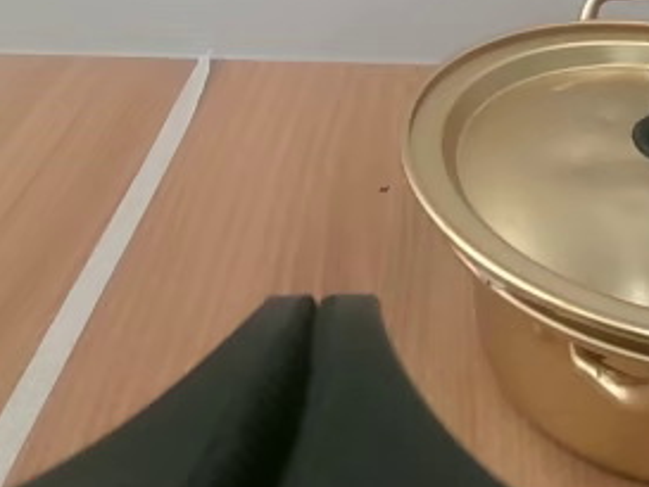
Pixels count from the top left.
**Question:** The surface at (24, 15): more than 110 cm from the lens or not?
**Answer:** No.

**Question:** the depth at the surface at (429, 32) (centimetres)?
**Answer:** 47.5

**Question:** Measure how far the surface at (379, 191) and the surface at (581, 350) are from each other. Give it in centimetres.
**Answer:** 17.8

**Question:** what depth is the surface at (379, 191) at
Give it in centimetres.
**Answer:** 39.8

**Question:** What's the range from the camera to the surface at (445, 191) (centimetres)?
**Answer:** 25.8

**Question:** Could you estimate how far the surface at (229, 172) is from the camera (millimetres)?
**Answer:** 416

